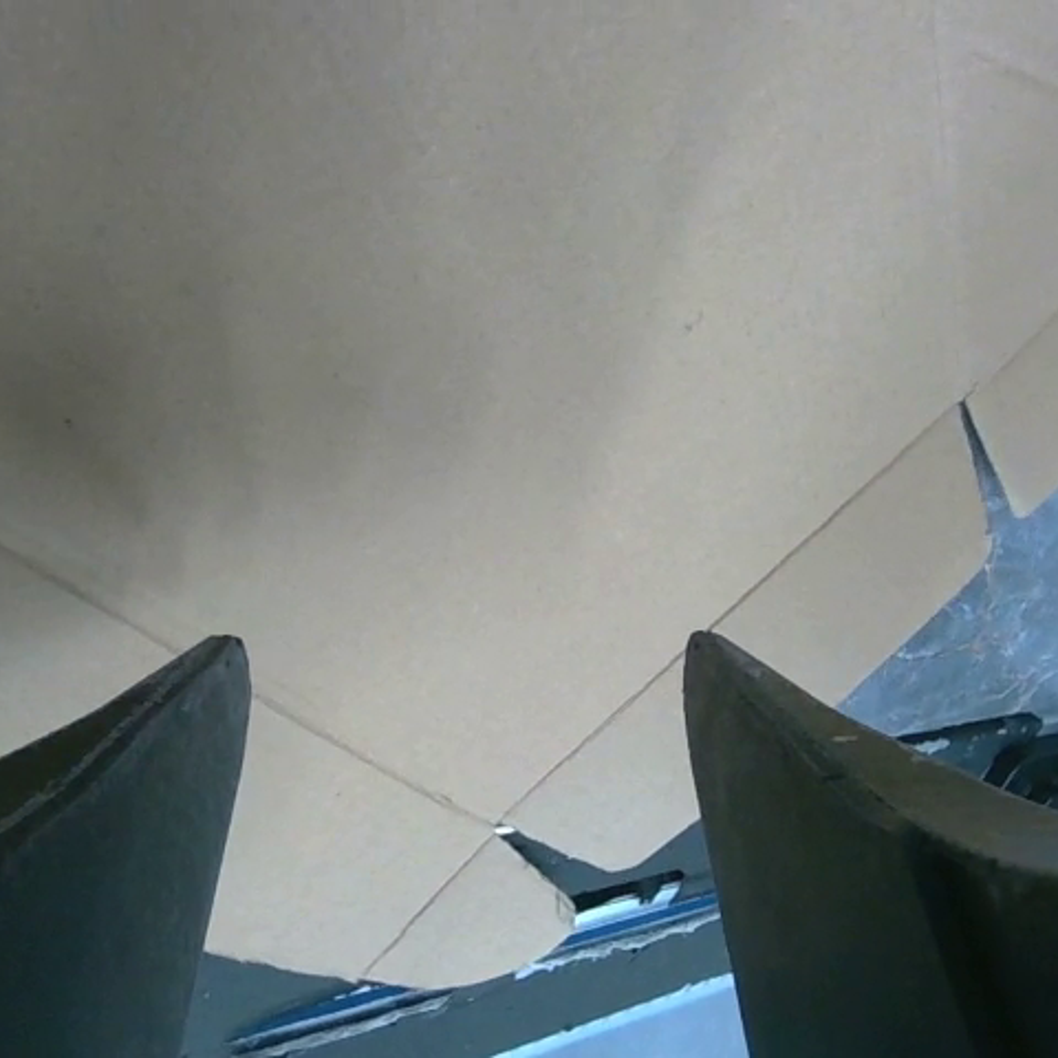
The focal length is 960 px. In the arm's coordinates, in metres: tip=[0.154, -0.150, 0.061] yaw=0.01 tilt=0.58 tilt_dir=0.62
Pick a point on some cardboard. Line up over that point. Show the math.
Cardboard: at (404, 333)
Going straight down, the gripper lands at: (340, 504)
Error right in the image ~ 0.015 m
Error up in the image ~ 0.033 m
Image right, in the arm's axes = (cos(yaw), sin(yaw)) = (cos(0.01), sin(0.01)) = (1.000, 0.010)
Image up, in the arm's axes = (-sin(yaw), cos(yaw)) = (-0.010, 1.000)
Move = error right * image right + error up * image up = 0.015 * (1.000, 0.010) + 0.033 * (-0.010, 1.000) = (0.015, 0.033) m
New position = tip + move = (0.154, -0.150) + (0.015, 0.033) = (0.169, -0.117) m
Distance to move = sqrt(0.015**2 + 0.033**2) = 0.036 m
Lined up to begin with (within 0.02 m)? 0.036 >= 0.02, so no
